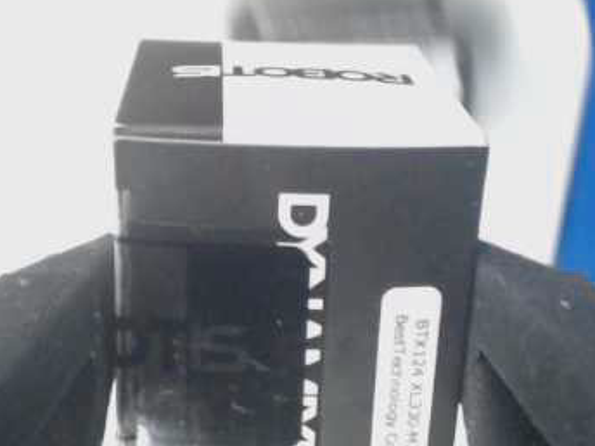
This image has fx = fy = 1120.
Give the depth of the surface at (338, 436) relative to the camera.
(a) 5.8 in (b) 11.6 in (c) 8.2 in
(a)
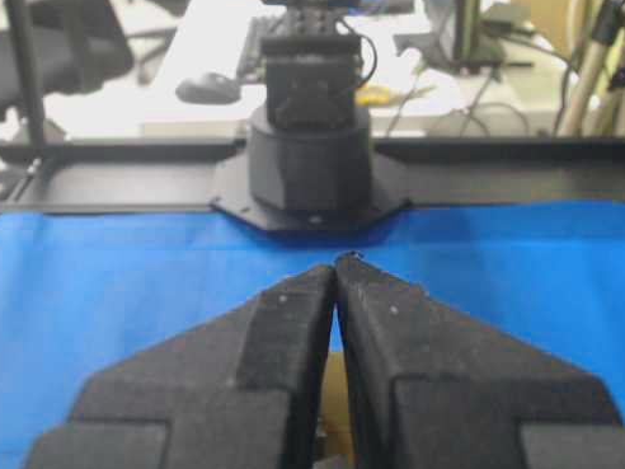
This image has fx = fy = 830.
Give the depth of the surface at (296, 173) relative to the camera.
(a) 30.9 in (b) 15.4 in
(a)
